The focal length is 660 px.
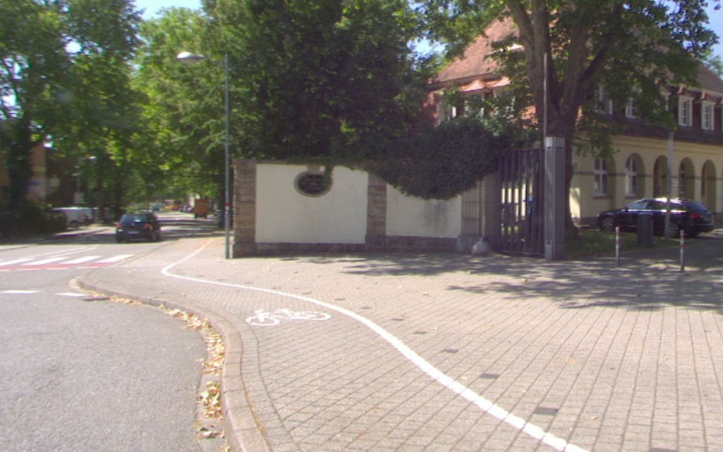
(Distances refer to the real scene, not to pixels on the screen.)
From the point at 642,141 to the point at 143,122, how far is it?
32.4 meters

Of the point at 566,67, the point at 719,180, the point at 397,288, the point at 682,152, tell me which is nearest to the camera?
the point at 397,288

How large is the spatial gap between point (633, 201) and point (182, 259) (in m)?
20.5

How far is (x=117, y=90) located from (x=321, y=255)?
2922 centimetres

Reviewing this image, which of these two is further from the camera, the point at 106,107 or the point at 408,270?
the point at 106,107

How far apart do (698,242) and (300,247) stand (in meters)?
13.7

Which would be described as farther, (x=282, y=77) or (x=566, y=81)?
(x=282, y=77)

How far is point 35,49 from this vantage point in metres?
40.4

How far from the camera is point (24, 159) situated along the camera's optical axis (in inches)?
1756

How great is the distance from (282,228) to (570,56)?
10106 millimetres

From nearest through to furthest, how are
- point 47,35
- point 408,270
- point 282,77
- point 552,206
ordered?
1. point 408,270
2. point 552,206
3. point 282,77
4. point 47,35

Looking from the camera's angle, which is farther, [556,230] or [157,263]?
[157,263]

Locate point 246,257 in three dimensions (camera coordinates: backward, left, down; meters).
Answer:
(-19.86, 3.21, 0.86)

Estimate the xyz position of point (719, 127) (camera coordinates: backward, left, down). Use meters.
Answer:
(-34.50, -20.33, -5.36)

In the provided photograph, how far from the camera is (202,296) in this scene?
11242mm

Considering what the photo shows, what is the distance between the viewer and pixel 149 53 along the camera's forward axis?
50.3 meters

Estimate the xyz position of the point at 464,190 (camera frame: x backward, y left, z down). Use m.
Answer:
(-18.19, -2.89, -0.94)

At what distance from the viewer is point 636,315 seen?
8234 millimetres

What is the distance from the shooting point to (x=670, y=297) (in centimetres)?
992

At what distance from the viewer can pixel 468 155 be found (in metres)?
17.7

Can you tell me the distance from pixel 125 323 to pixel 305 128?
516 inches

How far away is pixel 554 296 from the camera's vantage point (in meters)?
10.2

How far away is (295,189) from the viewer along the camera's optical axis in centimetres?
2042
